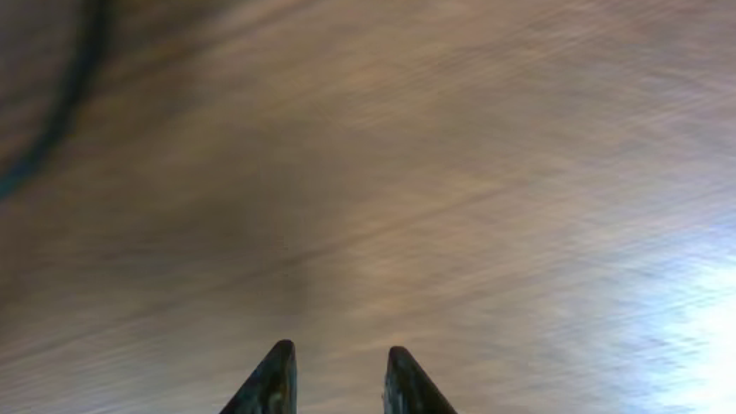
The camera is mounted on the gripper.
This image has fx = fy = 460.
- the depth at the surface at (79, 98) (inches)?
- 6 in.
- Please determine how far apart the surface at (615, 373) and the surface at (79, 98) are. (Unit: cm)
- 19 cm.
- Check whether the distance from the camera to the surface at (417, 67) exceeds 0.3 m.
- No.
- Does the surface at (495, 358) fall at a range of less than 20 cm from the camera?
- Yes.
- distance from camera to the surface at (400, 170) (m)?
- 0.14 m.
